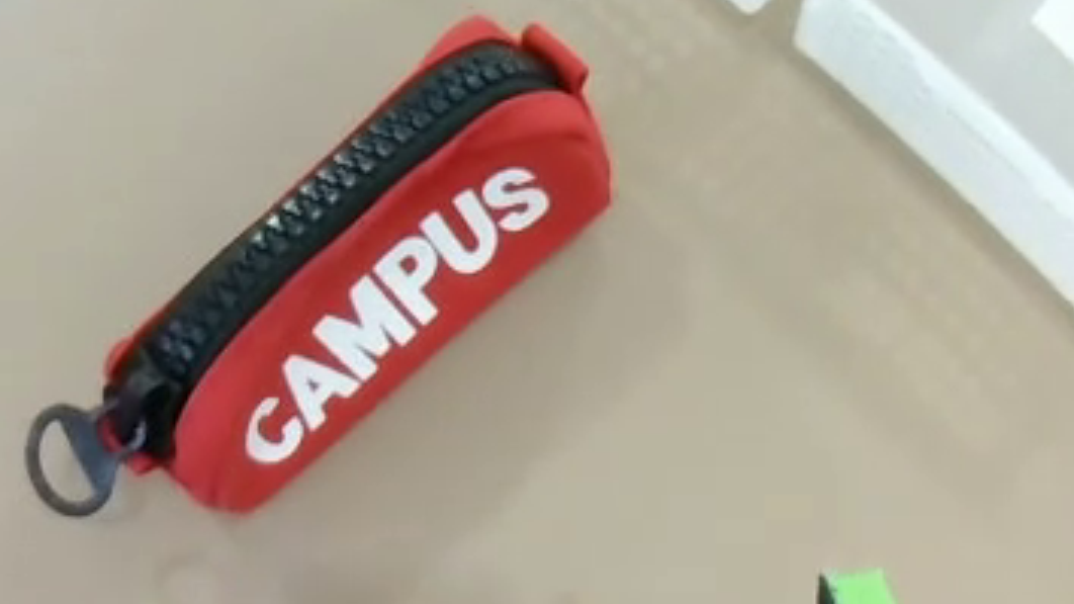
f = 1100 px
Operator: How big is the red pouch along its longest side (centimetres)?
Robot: 21.0 centimetres
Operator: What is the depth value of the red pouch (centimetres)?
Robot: 38.5 centimetres
